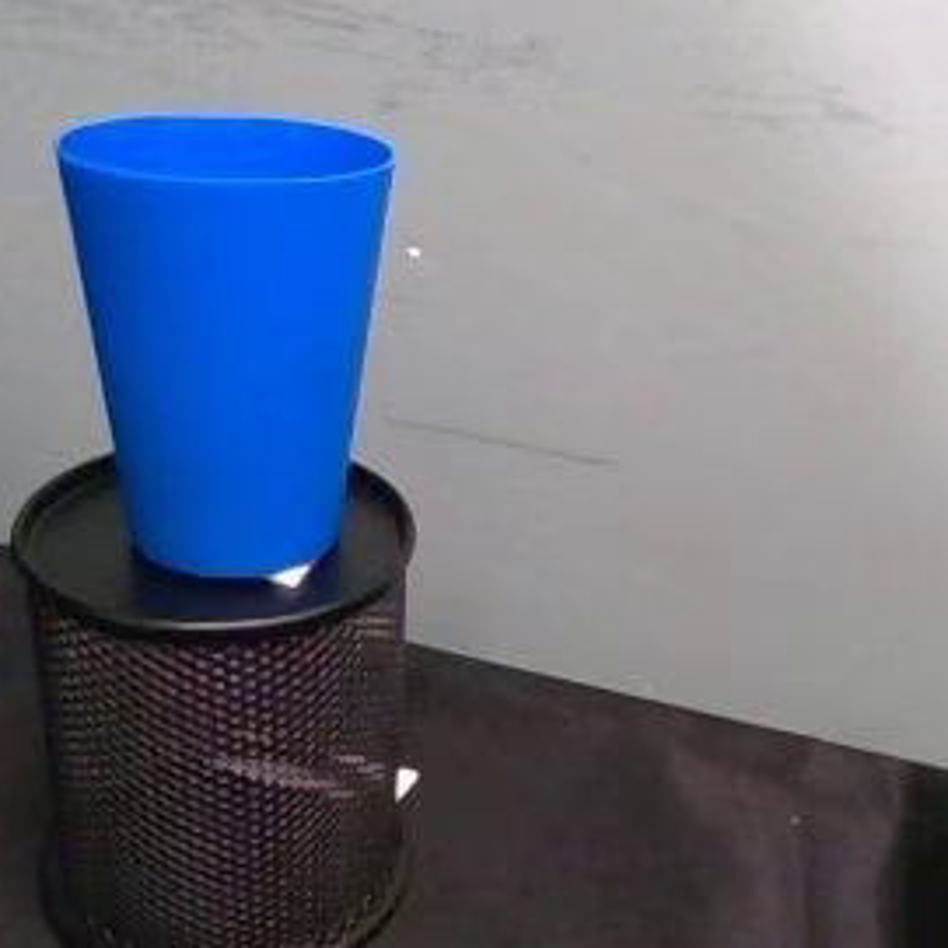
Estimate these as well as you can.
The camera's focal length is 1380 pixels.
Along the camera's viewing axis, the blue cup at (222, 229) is 9.3 inches out.
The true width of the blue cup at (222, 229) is 2.0 inches.
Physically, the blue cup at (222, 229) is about 3.7 inches in length.
